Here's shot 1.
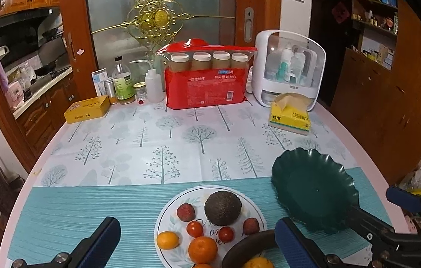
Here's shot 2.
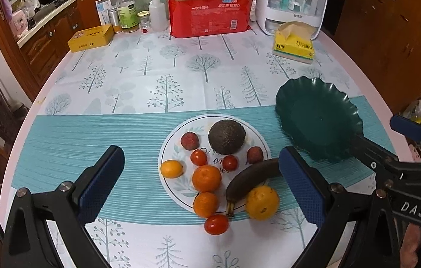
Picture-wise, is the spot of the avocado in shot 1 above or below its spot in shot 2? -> below
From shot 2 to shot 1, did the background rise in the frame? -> no
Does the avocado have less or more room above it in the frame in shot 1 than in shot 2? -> more
